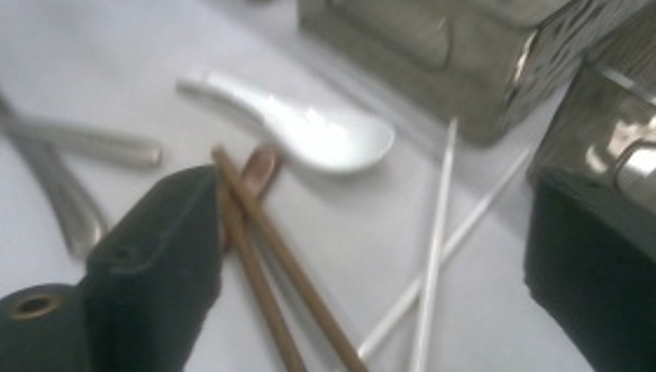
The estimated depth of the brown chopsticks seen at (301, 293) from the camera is 207 millimeters.
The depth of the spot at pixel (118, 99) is 284 millimeters.
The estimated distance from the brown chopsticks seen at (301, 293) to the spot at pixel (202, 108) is 128 millimeters.
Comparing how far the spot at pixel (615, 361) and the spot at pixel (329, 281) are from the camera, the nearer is the spot at pixel (615, 361).
